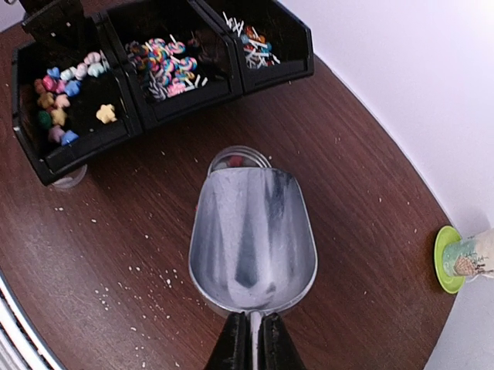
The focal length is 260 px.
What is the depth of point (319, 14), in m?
0.482
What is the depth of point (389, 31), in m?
0.402
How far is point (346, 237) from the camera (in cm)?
39.2
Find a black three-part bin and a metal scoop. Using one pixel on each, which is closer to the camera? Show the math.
Black three-part bin: at (141, 21), depth ≈ 29.3 cm
Metal scoop: at (252, 257), depth ≈ 11.6 cm
Compare the depths: 11.6 < 29.3
Closer: metal scoop
